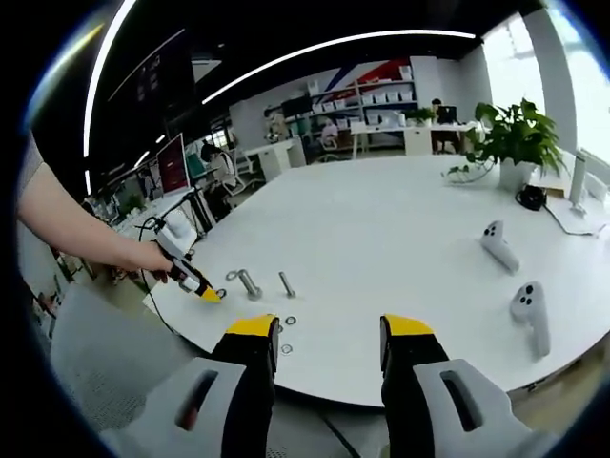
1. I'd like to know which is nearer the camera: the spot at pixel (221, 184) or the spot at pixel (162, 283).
the spot at pixel (162, 283)
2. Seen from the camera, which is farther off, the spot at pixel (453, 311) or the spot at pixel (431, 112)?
the spot at pixel (431, 112)
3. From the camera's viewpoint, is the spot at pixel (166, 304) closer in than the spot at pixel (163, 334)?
nope
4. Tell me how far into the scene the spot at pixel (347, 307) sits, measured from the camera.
approx. 12.6 inches
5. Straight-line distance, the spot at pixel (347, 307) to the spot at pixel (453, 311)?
approx. 7.1 inches
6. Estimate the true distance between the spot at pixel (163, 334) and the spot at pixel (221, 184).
approx. 100.3 inches
